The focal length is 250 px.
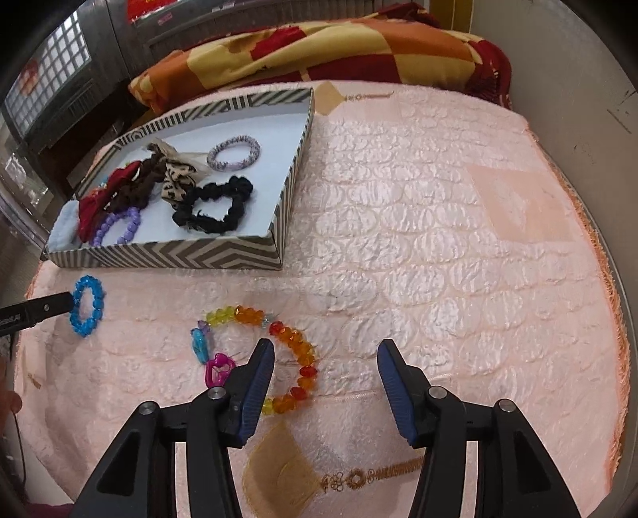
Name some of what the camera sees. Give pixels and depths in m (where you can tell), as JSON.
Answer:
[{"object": "striped tray", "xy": [168, 253], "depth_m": 0.138}, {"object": "purple bead bracelet", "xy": [120, 227]}, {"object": "black scrunchie", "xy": [215, 207], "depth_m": 0.184}, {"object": "blue bead bracelet", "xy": [86, 305]}, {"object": "multicoloured bead bracelet", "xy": [295, 351]}, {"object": "pink quilted cloth", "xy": [439, 239], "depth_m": 0.163}]

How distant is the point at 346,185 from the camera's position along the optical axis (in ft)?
0.626

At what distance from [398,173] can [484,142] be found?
16.0cm

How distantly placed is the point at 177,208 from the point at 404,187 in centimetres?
20.0

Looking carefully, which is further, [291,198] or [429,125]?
[429,125]

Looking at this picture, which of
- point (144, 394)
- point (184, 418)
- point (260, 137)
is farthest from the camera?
point (260, 137)

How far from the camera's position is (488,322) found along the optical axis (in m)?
0.133

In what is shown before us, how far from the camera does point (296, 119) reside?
0.243m

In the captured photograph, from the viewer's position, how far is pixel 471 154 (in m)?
0.211

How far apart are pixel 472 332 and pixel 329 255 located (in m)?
0.106

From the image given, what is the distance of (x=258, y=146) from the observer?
0.212 meters

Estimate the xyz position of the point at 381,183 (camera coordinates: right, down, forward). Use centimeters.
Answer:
(5.0, -8.3, 18.9)

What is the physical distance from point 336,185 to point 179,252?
13.0cm

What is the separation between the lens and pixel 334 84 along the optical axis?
25.7cm

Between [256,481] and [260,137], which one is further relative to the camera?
[260,137]

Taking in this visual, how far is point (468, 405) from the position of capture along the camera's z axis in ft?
0.231

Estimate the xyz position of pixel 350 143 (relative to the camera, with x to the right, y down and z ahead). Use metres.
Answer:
(0.029, -0.139, 0.218)

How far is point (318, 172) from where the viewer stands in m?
0.198
